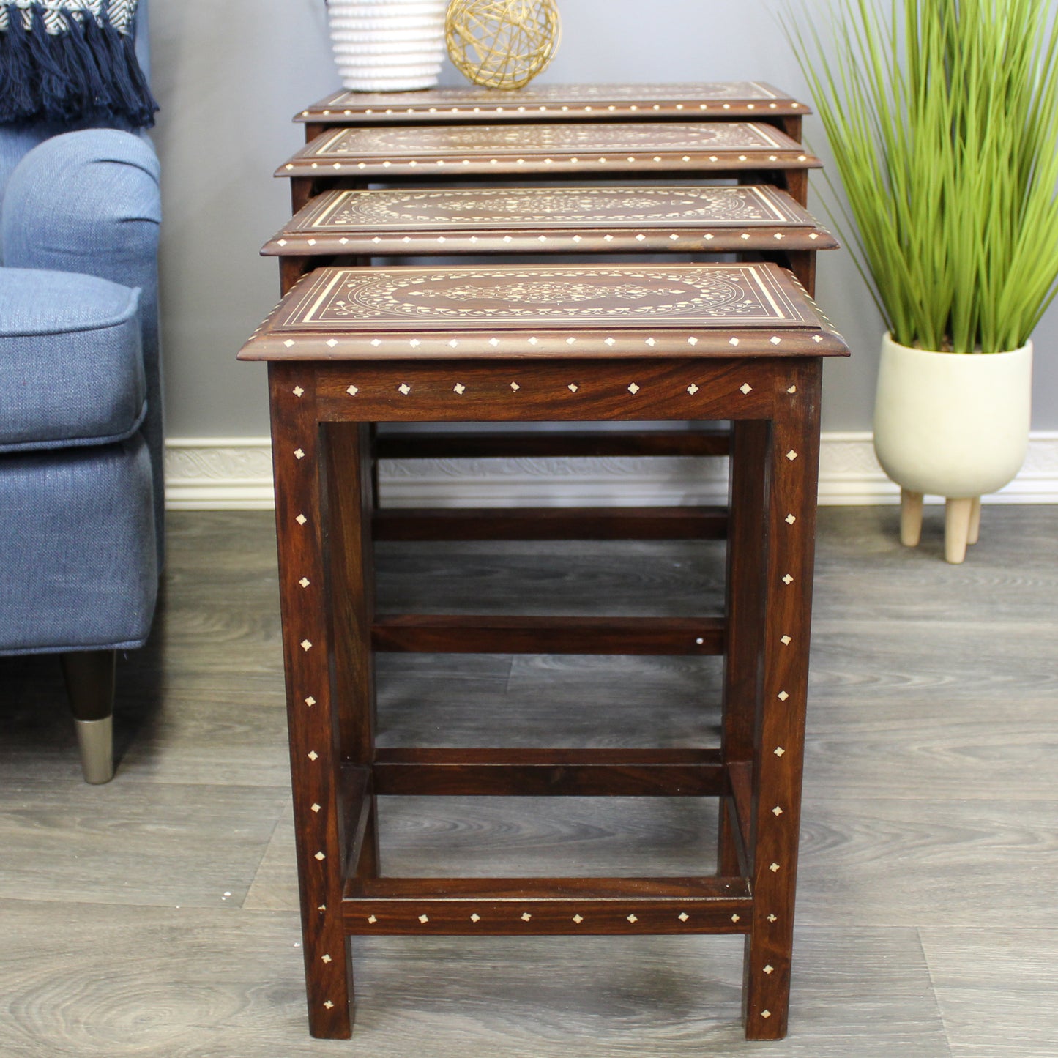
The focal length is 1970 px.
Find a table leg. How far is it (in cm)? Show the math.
Pixel: (781, 694)
Opposite edges: (765, 1038), (796, 366)
Span in pixels = √((796 - 765)² + (1038 - 366)²) = 673 px
True span ≈ 39.9 cm
Depth = focal length · true span / span in pixels = 1970 · 39.9 / 673 = 116.8 cm
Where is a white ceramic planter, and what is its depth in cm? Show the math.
Pixel: (950, 430)
Opposite edges: (946, 556), (958, 354)
Span in pixels = √((958 - 946)² + (556 - 354)²) = 202 px
True span ≈ 19.2 cm
Depth = focal length · true span / span in pixels = 1970 · 19.2 / 202 = 187.2 cm
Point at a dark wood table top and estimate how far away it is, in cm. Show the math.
Pixel: (544, 314)
Opposite edges: (256, 332), (819, 314)
Span in pixels = √((819 - 256)² + (332 - 314)²) = 563 px
True span ≈ 32.3 cm
Depth = focal length · true span / span in pixels = 1970 · 32.3 / 563 = 113.0 cm
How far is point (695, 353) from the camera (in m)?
1.093
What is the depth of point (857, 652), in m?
1.726
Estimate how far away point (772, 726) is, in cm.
117.6
